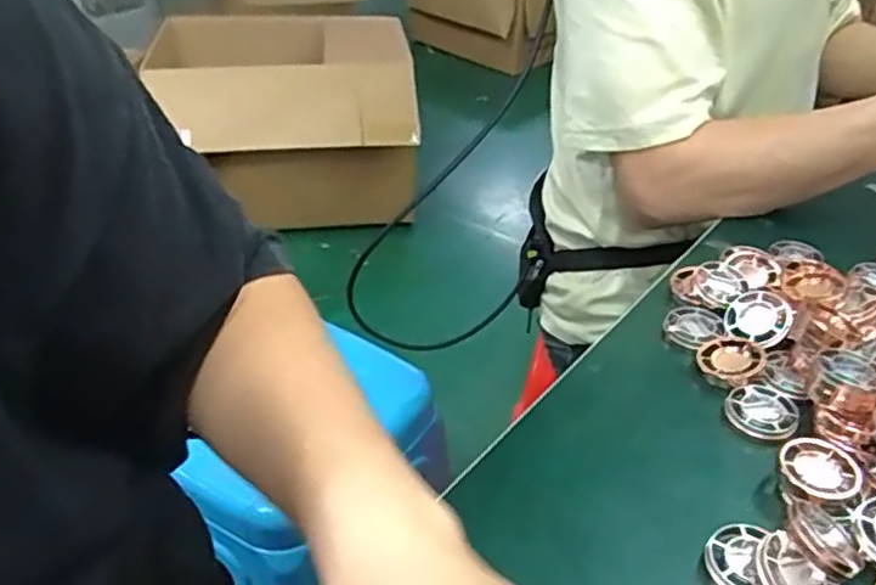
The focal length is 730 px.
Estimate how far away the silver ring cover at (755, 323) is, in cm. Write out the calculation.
Endpoints: (728, 305), (790, 331)
True span: about 4.3 cm
Span in pixels = sqrt((790 - 728)^2 + (331 - 305)^2) = 67 px
Distance from the camera = focal length * true span / span in pixels = 730 * 4.3 / 67 = 46.9 cm
